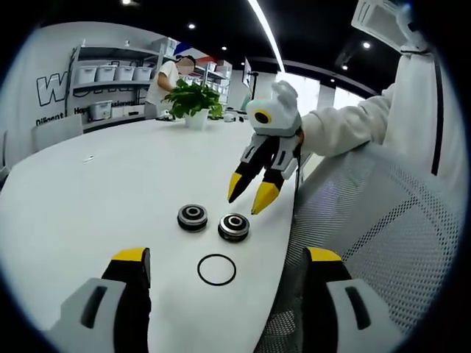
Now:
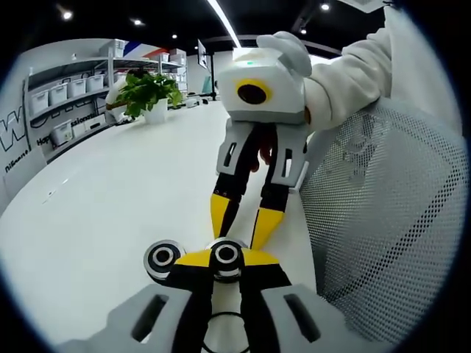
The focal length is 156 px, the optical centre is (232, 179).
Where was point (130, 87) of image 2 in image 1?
[179, 91]
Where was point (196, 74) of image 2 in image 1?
[238, 91]
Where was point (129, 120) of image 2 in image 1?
[170, 118]
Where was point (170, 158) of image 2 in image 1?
[205, 159]
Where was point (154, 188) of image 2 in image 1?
[191, 176]
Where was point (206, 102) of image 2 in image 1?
[242, 120]
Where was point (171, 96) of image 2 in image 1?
[212, 108]
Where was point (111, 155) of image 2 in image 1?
[154, 144]
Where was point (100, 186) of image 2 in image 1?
[144, 163]
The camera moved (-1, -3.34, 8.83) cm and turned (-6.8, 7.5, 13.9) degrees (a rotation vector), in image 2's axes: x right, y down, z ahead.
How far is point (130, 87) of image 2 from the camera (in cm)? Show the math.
Match in image 1: (179, 91)
Lens distortion: too large to triangulate
Estimated depth ≈ 55.8 cm
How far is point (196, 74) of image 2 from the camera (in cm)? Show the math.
Match in image 1: (238, 91)
Lens distortion: too large to triangulate
Estimated depth ≈ 440.0 cm
